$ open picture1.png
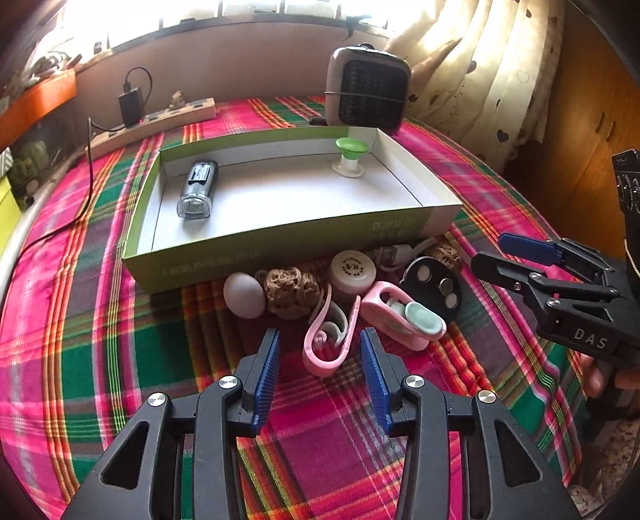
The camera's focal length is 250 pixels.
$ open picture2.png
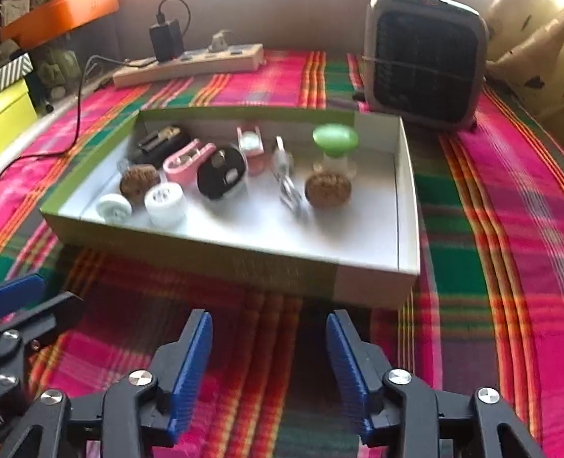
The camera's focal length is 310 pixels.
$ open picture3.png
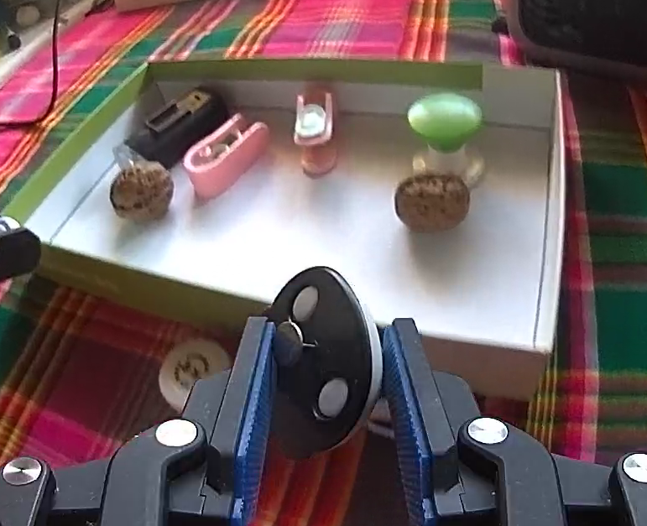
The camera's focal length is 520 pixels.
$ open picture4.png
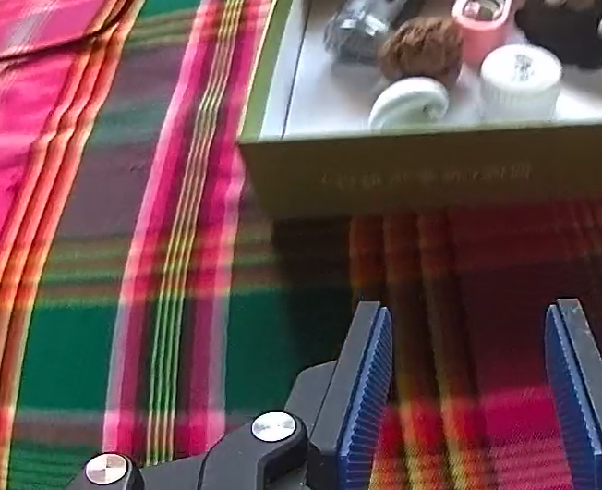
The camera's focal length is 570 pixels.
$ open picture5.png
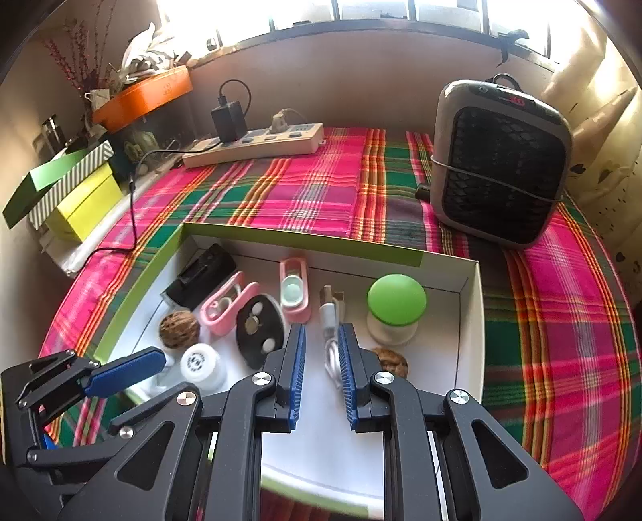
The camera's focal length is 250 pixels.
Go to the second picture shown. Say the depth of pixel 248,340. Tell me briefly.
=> The camera sees pixel 248,340 at a depth of 15cm.
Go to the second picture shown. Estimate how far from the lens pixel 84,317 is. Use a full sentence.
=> The distance from the camera to pixel 84,317 comes out to 16cm.
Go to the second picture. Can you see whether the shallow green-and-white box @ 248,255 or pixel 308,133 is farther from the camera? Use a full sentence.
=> For the shallow green-and-white box @ 248,255 versus pixel 308,133, the deeper object is pixel 308,133.
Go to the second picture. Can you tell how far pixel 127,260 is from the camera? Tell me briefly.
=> The range from the camera to pixel 127,260 is 18cm.
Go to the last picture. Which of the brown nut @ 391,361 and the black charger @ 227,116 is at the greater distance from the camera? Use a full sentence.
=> For the brown nut @ 391,361 versus the black charger @ 227,116, the deeper object is the black charger.
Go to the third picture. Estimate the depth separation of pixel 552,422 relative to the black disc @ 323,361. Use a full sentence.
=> Relative to the black disc @ 323,361, pixel 552,422 is further back by 4cm.
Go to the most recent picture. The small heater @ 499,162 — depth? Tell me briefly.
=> The small heater @ 499,162 lies at roughly 13cm from the camera.
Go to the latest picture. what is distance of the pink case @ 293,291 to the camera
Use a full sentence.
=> Along the camera's viewing axis, the pink case @ 293,291 is 15cm out.
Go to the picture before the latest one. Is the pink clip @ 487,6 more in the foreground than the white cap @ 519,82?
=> No
